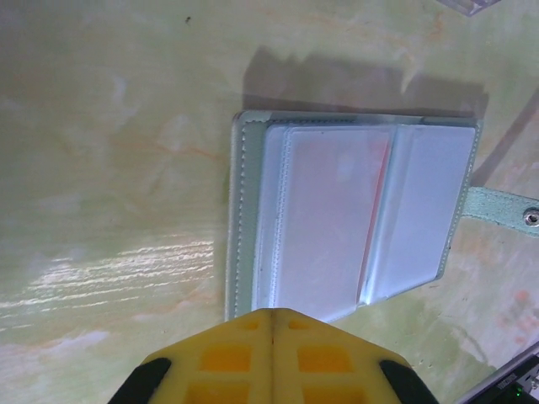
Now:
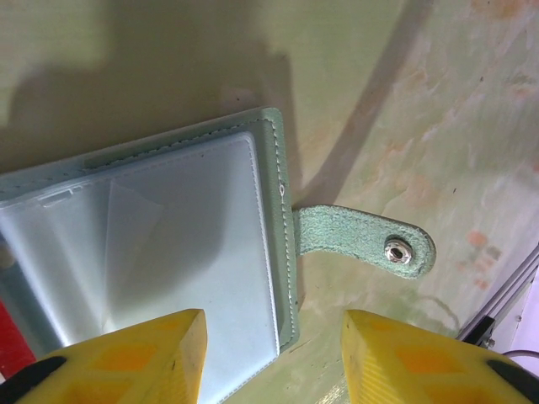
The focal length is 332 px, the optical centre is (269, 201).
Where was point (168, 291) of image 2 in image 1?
[422, 200]
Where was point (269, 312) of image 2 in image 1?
[445, 241]
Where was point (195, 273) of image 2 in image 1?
[433, 196]
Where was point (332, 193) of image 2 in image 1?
[481, 183]
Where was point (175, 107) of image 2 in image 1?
[446, 106]
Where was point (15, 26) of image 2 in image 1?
[421, 58]
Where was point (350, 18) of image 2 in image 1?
[519, 79]
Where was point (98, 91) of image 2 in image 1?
[429, 90]
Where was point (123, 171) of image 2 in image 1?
[434, 128]
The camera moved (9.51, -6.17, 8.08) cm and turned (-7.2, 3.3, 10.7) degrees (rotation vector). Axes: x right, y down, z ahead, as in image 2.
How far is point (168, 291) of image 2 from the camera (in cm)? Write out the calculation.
In image 1: (422, 200)
Lens distortion: small
Without the rotation = (422, 200) rotated by (7.2, -3.3, -10.7) degrees = (395, 132)
Shift in x = 395 - 168 = 227 px
Pixels from centre = 395 - 269 = 126 px
Depth = (focal length · move right - pixels from centre · move ahead) / shift = (332 · 9.51 - 126 · 8.08) / 227 = (3157.32 - 1018.08) / 227 = 2139.24 / 227 = 9.4 cm
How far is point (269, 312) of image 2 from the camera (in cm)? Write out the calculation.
In image 1: (445, 241)
Lens distortion: small
Without the rotation = (445, 241) rotated by (7.2, -3.3, -10.7) degrees = (421, 168)
Shift in x = 421 - 269 = 152 px
Pixels from centre = 421 - 269 = 152 px
Depth = (focal length · move right - pixels from centre · move ahead) / shift = (332 · 9.51 - 152 · 8.08) / 152 = (3157.32 - 1228.16) / 152 = 1929.16 / 152 = 12.7 cm
